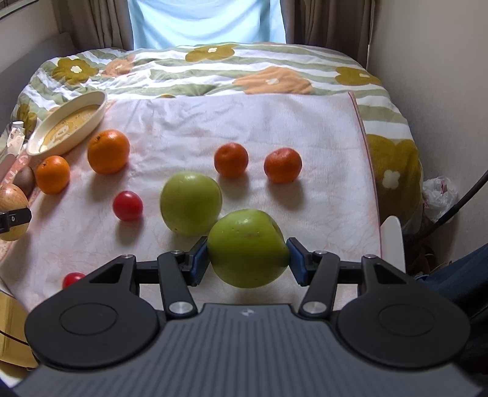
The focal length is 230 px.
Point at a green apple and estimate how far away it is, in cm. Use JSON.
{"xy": [248, 250], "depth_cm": 11.4}
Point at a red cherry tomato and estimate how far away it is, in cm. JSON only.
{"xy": [127, 204], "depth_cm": 19.9}
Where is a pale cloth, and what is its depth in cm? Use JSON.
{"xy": [329, 208], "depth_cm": 20.7}
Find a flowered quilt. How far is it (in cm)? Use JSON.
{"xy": [219, 69], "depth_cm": 86.4}
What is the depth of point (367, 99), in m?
0.623
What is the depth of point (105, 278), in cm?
7.2
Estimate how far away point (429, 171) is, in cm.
63.7
